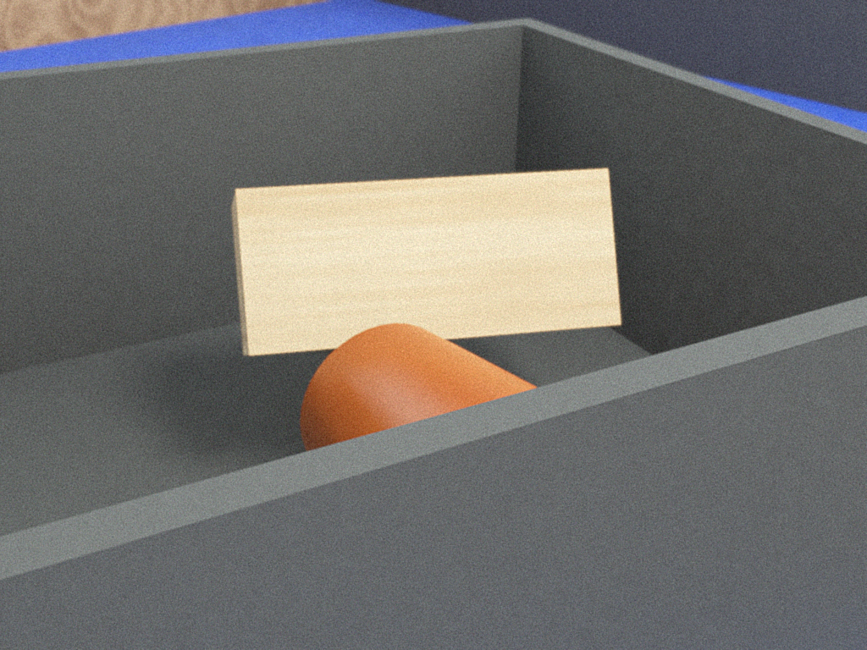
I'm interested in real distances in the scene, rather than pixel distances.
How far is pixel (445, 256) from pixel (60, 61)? About 66.1 cm.
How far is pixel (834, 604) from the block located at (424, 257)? About 16.0 cm.
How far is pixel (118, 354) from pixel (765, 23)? About 60.3 cm.
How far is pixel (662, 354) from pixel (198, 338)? About 29.7 cm.
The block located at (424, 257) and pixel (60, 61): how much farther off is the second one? Estimated 55.9 cm.
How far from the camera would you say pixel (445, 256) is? 37.7 cm from the camera.
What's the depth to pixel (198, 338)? It's about 50.0 cm away.
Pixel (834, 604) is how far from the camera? Around 29.6 cm.
